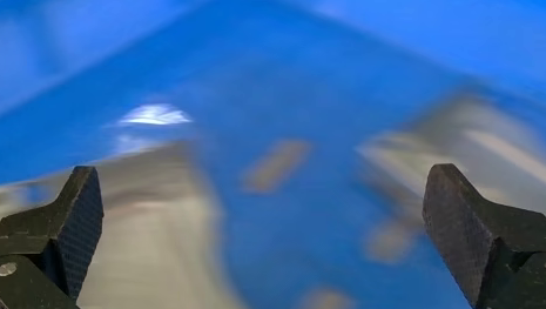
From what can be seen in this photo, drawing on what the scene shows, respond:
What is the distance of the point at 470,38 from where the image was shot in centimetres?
35.3

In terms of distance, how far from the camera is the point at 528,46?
0.332 meters

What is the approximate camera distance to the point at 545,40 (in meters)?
0.324

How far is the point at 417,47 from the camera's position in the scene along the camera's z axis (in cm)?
38.1

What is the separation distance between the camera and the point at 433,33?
0.369 m

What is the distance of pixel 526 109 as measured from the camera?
1.110 feet

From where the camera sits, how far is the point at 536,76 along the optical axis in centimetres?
33.7
